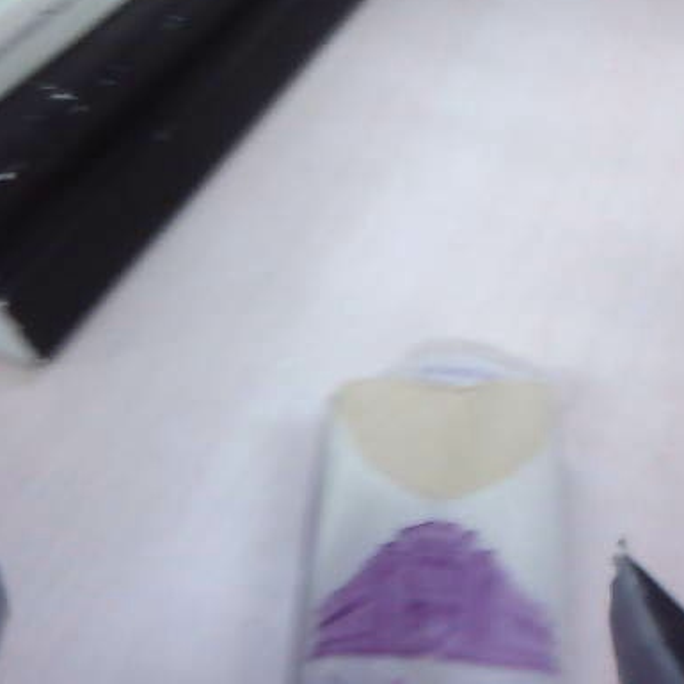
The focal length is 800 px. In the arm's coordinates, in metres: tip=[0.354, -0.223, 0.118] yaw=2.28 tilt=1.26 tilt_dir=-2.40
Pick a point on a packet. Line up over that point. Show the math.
Packet: pixel (439, 542)
Spot straight below the gripper: below the image
Error right in the image ≈ 0.015 m
Error up in the image ≈ 0.033 m
Image right, in the arm's axes = (cos(yaw), sin(yaw)) = (cos(2.28), sin(2.28)) = (-0.651, 0.759)
Image up, in the arm's axes = (-sin(yaw), cos(yaw)) = (-0.759, -0.651)
Move = error right × image right + error up × image up = 0.015 × (-0.651, 0.759) + 0.033 × (-0.759, -0.651) = (-0.035, -0.010) m
Target = tip + move = (0.354, -0.223) + (-0.035, -0.010) = (0.319, -0.233) m
Distance to move = √((-0.035)² + (-0.010)²) = 0.036 m
Lined up to begin with (within 0.02 m)? 0.036 ≥ 0.02, so no
